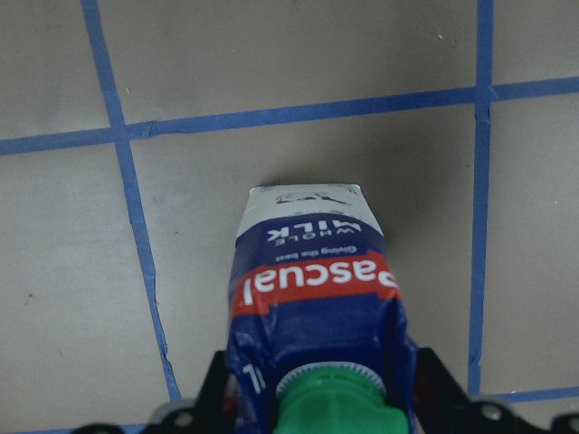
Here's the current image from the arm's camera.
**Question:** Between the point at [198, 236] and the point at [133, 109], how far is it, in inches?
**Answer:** About 3.7 in, straight-line.

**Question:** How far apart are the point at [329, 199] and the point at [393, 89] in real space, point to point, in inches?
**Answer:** Looks like 4.1 in.

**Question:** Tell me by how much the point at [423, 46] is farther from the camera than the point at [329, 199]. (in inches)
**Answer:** The point at [423, 46] sits 1.9 in further back.

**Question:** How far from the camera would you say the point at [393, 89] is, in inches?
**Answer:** Its depth is about 10.6 in.

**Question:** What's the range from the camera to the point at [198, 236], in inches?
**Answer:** The camera is 11.8 in from the point at [198, 236].

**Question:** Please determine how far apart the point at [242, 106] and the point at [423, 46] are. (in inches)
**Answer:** The distance is about 4.7 in.

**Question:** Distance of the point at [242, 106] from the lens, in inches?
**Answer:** About 10.7 in.

